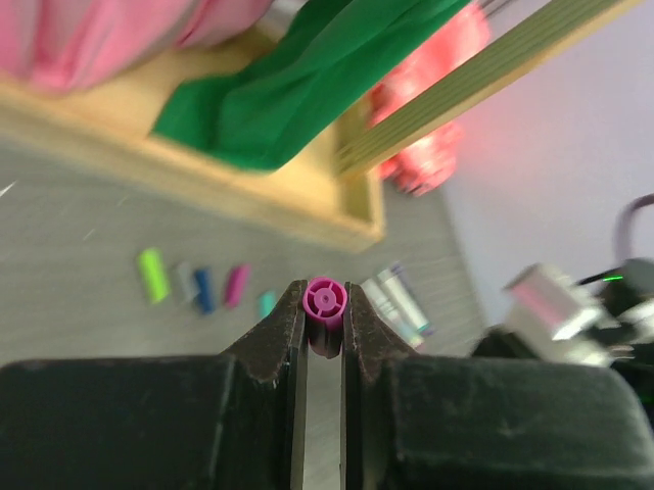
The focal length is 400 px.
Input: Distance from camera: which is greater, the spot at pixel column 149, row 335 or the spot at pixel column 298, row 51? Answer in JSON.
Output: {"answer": "spot at pixel column 298, row 51"}
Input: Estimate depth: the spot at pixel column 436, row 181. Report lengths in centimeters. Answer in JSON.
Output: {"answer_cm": 68.6}
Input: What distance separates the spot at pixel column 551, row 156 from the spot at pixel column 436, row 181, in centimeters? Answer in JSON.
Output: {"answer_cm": 20.5}
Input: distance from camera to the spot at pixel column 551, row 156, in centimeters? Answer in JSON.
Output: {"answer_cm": 68.7}
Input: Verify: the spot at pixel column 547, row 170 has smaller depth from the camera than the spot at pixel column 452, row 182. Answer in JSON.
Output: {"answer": true}
